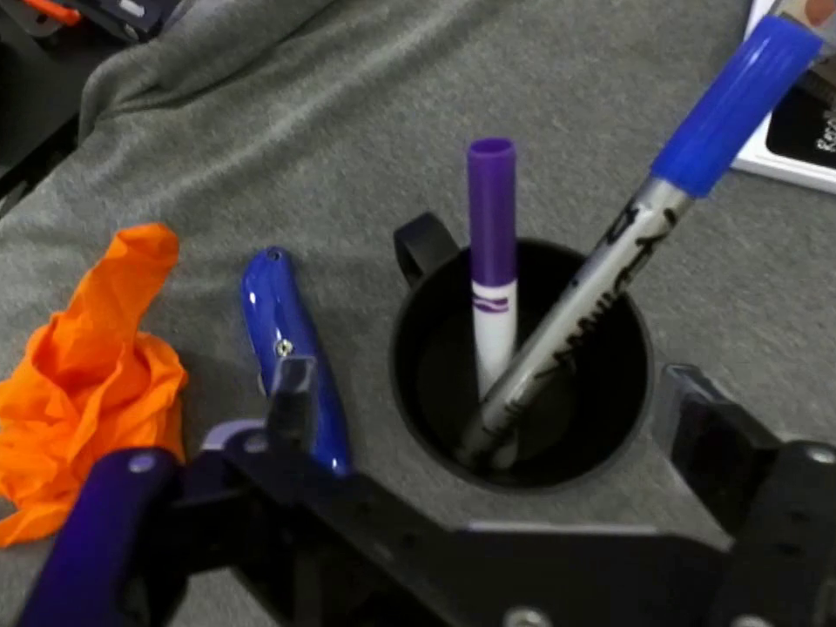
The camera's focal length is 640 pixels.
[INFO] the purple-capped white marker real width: 14 millimeters
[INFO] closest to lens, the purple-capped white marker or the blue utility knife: the purple-capped white marker
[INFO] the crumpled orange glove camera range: 292 millimeters
